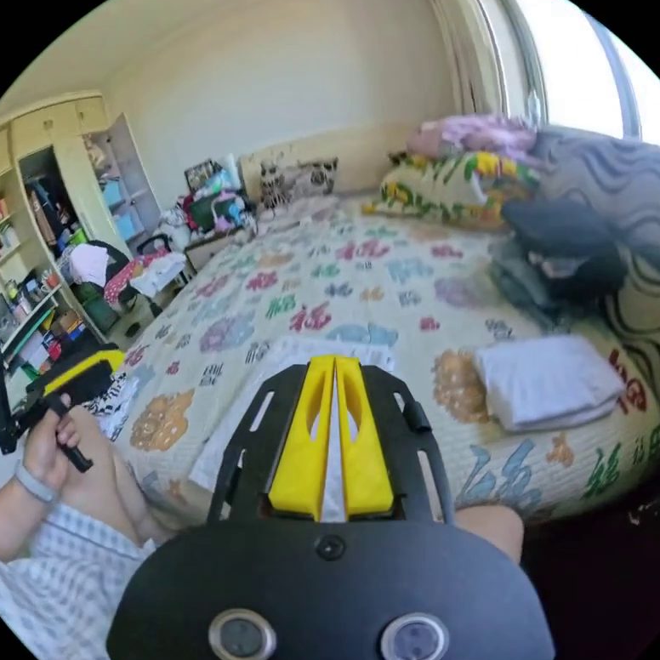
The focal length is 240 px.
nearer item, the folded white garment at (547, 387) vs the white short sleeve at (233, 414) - the folded white garment
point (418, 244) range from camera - 96.7 centimetres
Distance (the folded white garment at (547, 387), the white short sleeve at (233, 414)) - 62.7 centimetres
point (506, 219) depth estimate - 53.5 centimetres
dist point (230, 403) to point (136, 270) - 180.8 centimetres
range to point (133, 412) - 54.1 centimetres
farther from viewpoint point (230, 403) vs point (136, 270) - point (136, 270)
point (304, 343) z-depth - 60.0 centimetres
